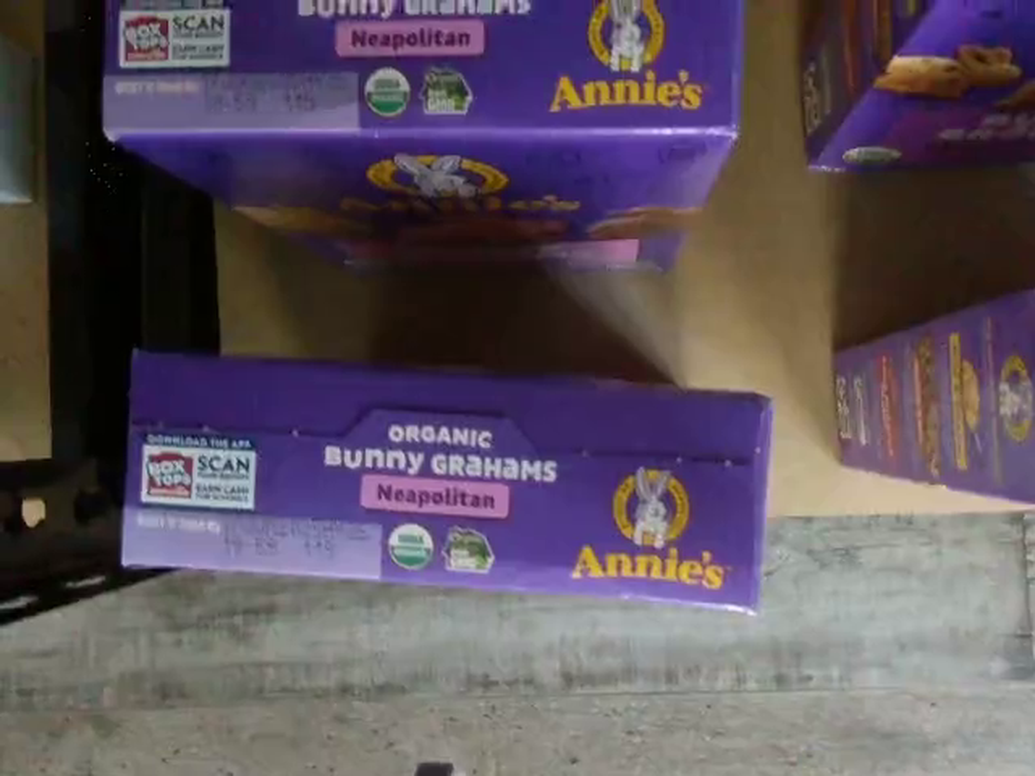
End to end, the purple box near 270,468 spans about 13.4cm.
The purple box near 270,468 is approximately 4.4cm in width.
